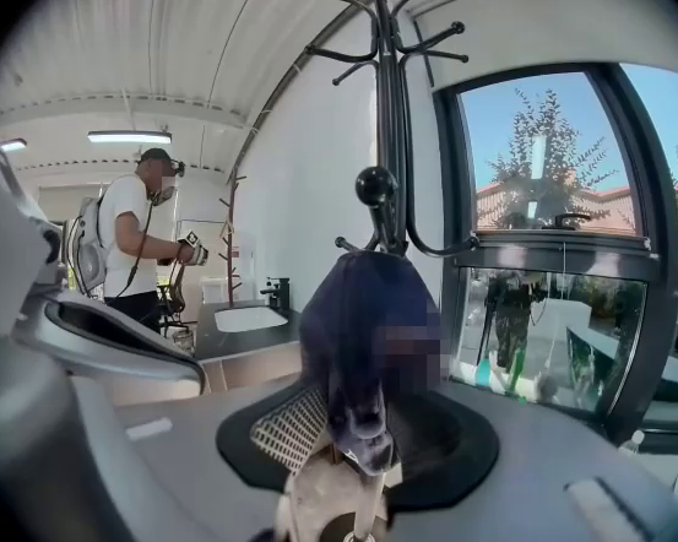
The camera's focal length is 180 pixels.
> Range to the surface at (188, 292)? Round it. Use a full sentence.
In camera coordinates, the surface at (188, 292) has a depth of 276 cm.
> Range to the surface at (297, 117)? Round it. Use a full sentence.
In camera coordinates, the surface at (297, 117) has a depth of 108 cm.
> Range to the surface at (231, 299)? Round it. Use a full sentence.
In camera coordinates, the surface at (231, 299) has a depth of 126 cm.
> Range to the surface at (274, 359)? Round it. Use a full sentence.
In camera coordinates, the surface at (274, 359) has a depth of 53 cm.
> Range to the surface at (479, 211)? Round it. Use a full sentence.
In camera coordinates, the surface at (479, 211) has a depth of 54 cm.
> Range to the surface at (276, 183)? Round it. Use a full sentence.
In camera coordinates, the surface at (276, 183) has a depth of 125 cm.
